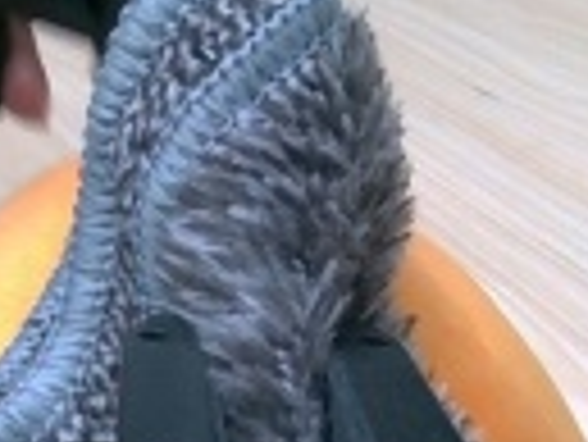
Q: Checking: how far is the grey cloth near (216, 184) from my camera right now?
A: 9.5 cm
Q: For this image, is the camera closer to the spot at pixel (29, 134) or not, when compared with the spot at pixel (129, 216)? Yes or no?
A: no
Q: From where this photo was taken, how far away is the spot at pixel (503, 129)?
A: 38.6 cm
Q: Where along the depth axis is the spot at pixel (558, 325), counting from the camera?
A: 29.2 cm
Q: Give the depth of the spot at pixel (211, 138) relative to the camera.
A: 9.6 cm
